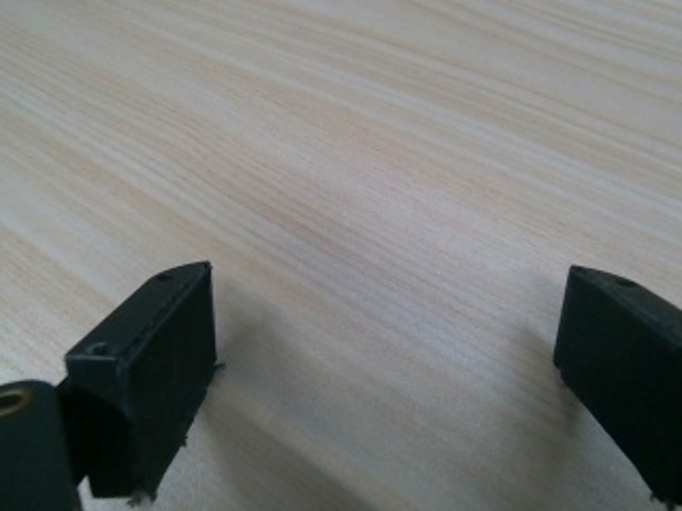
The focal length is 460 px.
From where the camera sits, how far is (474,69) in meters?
0.151

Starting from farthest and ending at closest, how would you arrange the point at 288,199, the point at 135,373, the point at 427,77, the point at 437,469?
the point at 427,77
the point at 288,199
the point at 437,469
the point at 135,373

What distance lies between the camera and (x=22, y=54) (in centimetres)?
15.8

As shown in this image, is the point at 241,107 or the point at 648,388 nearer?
the point at 648,388

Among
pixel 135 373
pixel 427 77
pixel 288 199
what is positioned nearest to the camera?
pixel 135 373

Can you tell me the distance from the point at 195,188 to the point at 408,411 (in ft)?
0.267

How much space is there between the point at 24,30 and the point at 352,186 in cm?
13.6

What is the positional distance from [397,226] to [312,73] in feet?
0.211

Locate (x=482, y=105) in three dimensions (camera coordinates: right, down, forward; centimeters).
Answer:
(4.4, -4.7, 14.3)

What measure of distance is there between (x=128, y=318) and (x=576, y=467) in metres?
0.090

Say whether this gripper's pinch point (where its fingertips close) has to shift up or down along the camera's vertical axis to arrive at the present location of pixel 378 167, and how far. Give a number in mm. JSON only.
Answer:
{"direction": "up", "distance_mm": 32}

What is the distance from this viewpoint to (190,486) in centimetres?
9.2

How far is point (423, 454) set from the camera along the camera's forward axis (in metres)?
0.095

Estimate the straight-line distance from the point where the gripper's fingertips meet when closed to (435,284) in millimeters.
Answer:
15

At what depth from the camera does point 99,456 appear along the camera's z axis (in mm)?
62

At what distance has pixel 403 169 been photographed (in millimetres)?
131

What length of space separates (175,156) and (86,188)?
0.026 meters

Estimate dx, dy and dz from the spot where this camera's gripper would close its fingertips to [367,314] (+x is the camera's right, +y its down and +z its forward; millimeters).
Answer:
(-2, 7, -2)

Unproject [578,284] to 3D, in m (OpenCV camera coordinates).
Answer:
(0.042, 0.005, 0.082)

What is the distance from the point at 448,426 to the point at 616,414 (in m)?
0.034

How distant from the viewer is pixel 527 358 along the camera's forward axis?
104 millimetres

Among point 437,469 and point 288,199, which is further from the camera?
point 288,199

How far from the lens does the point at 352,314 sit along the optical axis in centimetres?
11.0

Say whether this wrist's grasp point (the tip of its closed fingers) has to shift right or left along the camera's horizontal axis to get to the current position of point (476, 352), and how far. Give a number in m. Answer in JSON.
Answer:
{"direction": "right", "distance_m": 0.022}

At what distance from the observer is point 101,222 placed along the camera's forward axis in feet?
0.405

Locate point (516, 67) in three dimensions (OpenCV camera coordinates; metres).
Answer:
(0.058, -0.062, 0.151)

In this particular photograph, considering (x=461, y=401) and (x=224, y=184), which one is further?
(x=224, y=184)
